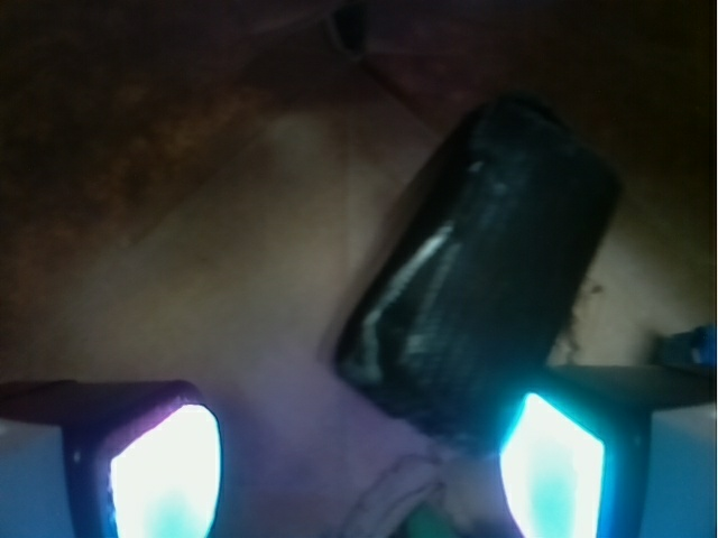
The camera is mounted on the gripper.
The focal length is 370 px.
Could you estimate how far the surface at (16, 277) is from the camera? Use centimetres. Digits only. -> 7.7
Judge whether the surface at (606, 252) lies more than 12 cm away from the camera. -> nope
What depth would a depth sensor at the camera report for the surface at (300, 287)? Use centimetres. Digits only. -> 9.2
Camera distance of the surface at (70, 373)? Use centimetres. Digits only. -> 8.8
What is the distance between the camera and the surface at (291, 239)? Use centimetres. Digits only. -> 9.3
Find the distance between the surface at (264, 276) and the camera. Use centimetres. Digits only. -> 9.2
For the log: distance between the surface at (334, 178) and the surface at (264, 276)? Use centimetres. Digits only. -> 3.0
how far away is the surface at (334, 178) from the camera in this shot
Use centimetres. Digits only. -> 9.4
